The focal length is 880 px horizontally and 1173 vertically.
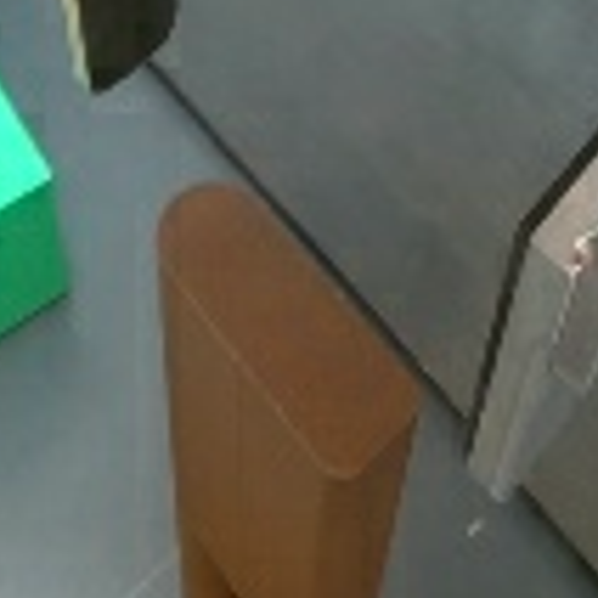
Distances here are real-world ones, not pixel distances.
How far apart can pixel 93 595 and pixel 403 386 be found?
177mm

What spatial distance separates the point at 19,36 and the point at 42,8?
0.78 inches

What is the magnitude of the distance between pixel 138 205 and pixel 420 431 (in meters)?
0.148

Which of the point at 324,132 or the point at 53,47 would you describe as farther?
the point at 53,47

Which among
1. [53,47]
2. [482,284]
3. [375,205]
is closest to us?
[482,284]

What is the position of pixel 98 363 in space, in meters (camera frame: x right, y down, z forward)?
(-0.081, 0.020, 0.352)

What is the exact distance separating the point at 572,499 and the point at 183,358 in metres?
0.181

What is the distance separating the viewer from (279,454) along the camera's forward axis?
0.556 ft

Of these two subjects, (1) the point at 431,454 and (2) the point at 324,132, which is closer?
(1) the point at 431,454

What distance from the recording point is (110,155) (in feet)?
1.348

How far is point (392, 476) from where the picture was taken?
171 mm

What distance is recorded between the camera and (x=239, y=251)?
0.182m

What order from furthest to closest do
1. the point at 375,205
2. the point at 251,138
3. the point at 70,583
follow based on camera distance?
the point at 251,138 → the point at 375,205 → the point at 70,583

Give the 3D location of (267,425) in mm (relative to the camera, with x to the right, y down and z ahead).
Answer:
(-6, 18, 169)

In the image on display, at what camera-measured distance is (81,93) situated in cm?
43.1

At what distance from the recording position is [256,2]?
0.402m

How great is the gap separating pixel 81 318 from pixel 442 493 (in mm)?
156

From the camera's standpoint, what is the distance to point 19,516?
12.45 inches

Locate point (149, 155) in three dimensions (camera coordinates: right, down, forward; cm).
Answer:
(-7.0, -5.0, 41.2)

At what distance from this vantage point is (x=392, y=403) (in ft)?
0.542

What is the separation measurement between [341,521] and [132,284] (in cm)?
22.3

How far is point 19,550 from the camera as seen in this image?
30.9 centimetres

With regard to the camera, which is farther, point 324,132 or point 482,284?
point 324,132
